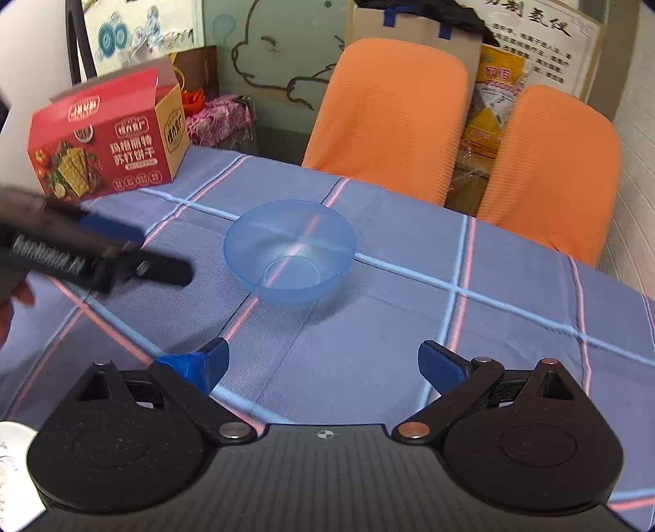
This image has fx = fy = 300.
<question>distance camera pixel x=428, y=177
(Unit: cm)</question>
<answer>67.2 centimetres</answer>
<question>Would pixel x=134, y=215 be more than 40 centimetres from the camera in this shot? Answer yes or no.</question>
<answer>no</answer>
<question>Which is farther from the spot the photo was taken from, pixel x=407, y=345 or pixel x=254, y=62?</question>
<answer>pixel x=254, y=62</answer>
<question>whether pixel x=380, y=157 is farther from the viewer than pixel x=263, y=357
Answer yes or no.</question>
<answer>yes</answer>
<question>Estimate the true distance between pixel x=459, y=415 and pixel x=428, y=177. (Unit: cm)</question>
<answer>69.1 centimetres</answer>
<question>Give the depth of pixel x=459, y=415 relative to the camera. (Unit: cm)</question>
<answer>6.1 centimetres</answer>
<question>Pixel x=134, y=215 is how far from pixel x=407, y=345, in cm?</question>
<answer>32.4 centimetres</answer>
